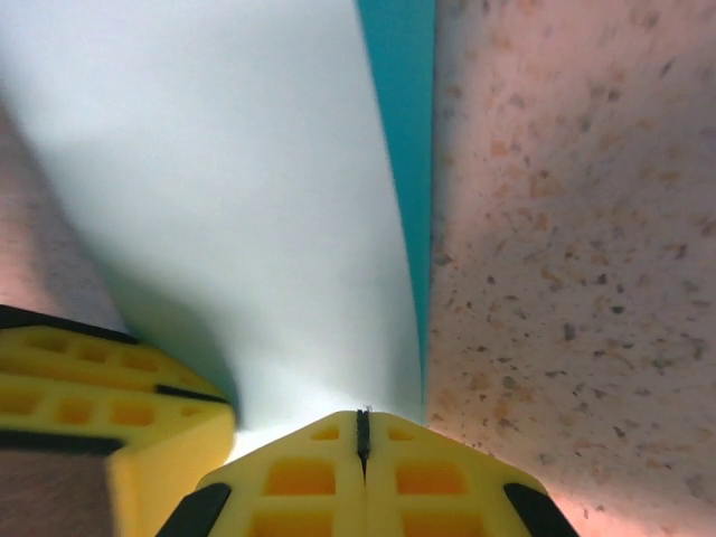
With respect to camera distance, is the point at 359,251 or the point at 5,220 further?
the point at 5,220

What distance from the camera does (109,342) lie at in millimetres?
129

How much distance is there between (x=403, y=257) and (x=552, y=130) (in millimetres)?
36

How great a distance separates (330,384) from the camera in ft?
0.358

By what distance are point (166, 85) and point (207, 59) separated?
0.052 feet

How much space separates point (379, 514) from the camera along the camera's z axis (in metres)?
0.056

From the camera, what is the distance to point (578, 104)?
0.070 meters

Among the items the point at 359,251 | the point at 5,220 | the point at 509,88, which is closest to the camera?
the point at 509,88

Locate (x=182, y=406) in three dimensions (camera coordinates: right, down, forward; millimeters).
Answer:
(-46, 35, 113)

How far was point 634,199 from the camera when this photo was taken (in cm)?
6.9

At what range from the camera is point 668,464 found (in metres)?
0.078

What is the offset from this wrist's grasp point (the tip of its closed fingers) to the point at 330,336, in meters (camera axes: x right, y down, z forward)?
(-0.008, -0.019, 0.013)

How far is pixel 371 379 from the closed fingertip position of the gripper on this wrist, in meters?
0.014

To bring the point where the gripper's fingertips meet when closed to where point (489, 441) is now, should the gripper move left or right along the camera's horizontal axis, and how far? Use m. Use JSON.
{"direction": "right", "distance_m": 0.026}

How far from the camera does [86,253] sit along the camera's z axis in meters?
0.142

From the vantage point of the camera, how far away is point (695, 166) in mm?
65

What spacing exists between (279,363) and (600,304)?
0.077m

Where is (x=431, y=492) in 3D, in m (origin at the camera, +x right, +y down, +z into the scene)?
(0.012, 0.037, 0.073)

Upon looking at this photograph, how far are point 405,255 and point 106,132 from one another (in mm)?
92

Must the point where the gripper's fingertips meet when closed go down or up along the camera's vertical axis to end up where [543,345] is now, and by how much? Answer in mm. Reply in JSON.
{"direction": "up", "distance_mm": 21}

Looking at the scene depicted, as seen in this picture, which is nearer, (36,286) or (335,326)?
(335,326)

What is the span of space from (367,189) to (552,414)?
0.189 ft

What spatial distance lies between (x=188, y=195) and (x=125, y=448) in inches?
2.45

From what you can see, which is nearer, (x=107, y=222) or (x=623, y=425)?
(x=623, y=425)

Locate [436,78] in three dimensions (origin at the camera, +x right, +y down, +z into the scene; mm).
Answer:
(14, -35, 79)

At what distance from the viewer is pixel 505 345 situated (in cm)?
8.6

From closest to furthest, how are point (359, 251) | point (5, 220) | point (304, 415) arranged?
point (359, 251)
point (304, 415)
point (5, 220)
